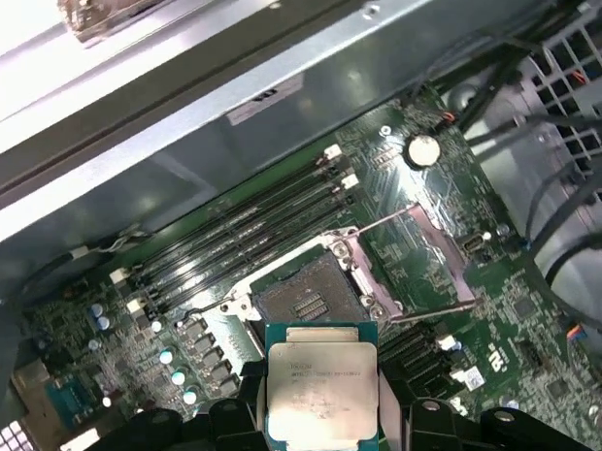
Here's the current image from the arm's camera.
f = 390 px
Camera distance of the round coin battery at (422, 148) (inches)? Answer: approx. 9.7 inches
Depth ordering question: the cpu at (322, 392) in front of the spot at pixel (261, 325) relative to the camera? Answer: yes
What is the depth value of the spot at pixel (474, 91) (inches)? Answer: approx. 10.6 inches
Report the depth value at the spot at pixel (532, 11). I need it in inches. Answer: approx. 9.2 inches
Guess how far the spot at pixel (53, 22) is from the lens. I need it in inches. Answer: approx. 10.4 inches
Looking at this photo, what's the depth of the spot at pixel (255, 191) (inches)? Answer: approx. 9.7 inches
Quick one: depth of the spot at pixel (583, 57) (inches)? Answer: approx. 8.6 inches
